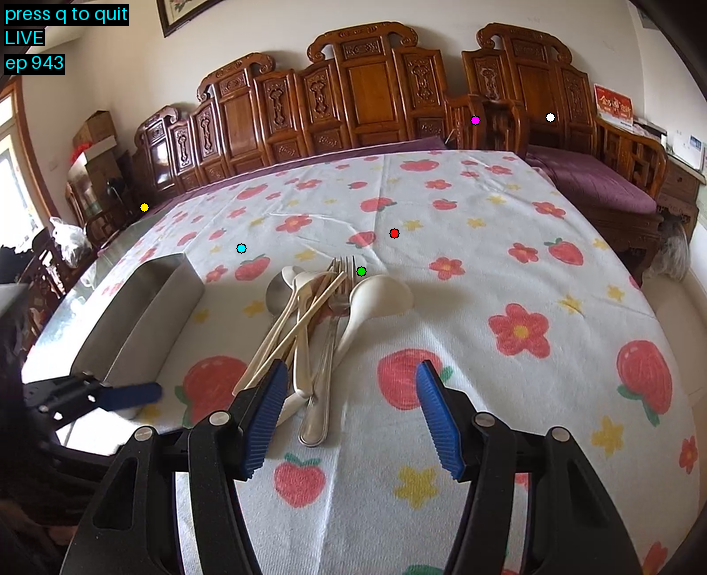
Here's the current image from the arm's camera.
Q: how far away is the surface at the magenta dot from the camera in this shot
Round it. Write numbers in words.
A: Fifty-three centimetres
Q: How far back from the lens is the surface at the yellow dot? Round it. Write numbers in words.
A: One hundred fifty centimetres
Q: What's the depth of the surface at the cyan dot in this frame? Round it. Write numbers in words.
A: Thirty-eight centimetres
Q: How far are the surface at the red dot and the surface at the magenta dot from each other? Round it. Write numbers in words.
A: Fifty-one centimetres
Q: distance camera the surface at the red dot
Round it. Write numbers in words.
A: Thirty-two centimetres
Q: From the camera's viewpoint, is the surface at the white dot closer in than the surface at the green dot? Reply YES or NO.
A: NO
